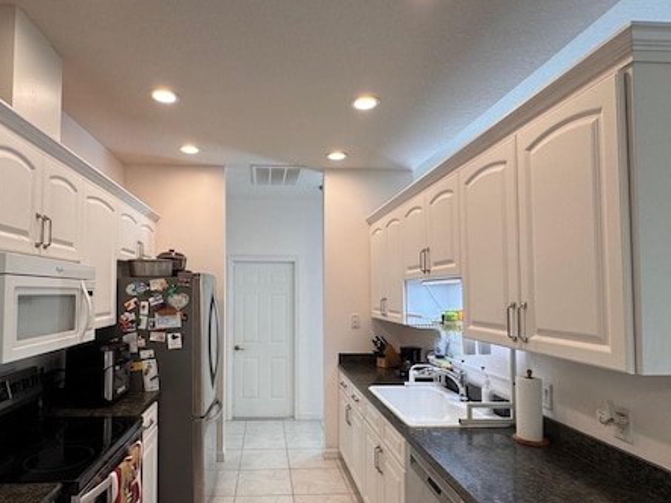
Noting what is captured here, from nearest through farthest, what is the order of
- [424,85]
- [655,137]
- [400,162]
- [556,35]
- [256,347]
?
1. [655,137]
2. [556,35]
3. [424,85]
4. [400,162]
5. [256,347]

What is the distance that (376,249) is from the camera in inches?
147

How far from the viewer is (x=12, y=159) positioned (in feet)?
4.79

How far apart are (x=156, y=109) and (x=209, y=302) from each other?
4.43 feet

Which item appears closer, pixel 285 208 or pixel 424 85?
pixel 424 85

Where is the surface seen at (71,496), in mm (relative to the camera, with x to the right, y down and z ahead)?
(-938, 871, 1275)

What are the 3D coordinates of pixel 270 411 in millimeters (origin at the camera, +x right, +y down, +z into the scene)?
(-835, 1998, 4858)

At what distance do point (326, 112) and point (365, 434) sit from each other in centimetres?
214

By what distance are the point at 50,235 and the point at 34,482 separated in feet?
3.38

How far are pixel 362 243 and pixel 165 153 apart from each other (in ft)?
6.46

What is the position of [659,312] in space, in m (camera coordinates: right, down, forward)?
(0.88, 0.18, 1.24)

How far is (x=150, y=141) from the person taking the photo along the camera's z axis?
120 inches

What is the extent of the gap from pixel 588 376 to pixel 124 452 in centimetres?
205

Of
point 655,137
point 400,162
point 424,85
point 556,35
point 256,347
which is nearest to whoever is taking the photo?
point 655,137

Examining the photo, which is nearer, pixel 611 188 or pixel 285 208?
pixel 611 188

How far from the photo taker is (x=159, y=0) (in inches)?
63.8

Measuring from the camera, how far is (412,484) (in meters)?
1.85

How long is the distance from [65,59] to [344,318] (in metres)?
2.90

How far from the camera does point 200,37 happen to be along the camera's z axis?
186cm

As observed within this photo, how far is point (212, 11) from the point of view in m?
1.71

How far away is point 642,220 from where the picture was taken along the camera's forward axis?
1.27 m

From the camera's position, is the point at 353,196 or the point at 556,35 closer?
the point at 556,35

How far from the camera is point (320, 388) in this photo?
16.4 feet
